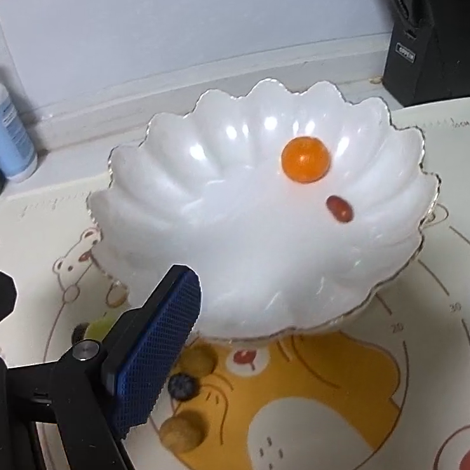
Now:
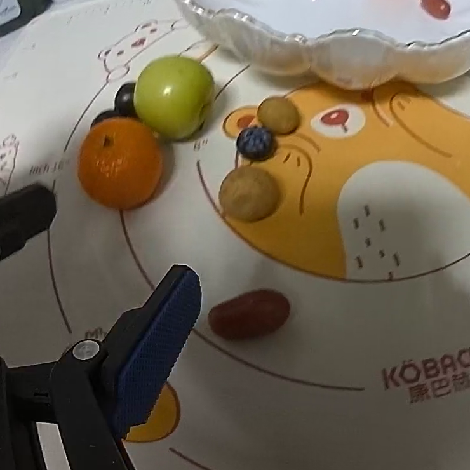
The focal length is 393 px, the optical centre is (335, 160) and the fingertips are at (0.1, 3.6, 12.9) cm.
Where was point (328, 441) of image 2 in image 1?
out of view
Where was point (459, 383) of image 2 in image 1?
out of view
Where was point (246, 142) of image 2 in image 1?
[174, 390]
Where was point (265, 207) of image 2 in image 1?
[194, 440]
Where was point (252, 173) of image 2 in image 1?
[183, 416]
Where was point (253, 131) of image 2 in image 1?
[178, 380]
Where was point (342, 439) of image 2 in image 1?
out of view
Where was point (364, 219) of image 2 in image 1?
[267, 448]
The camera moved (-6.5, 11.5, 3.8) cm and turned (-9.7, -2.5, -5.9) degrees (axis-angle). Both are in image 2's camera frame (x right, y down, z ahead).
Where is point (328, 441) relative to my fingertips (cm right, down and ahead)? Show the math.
Match in image 1: out of view, so can't triangulate
Depth by eye ≈ 12.3 cm
Right of the camera ≈ -0.3 cm
Down from the camera ≈ 10.8 cm
Offset = (right, down, depth) - fingertips = (-0.3, 10.8, 12.3) - (0.1, 3.6, 12.9) = (-0.4, 7.2, -0.6) cm
Would closing now pinch that exact spot? no
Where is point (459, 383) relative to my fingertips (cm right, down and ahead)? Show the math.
Match in image 1: out of view, so can't triangulate
Depth by eye ≈ 13.7 cm
Right of the camera ≈ 5.1 cm
Down from the camera ≈ 9.2 cm
Offset = (right, down, depth) - fingertips = (5.1, 9.2, 13.7) - (0.1, 3.6, 12.9) = (5.0, 5.6, 0.8) cm
Would closing now pinch that exact spot? no
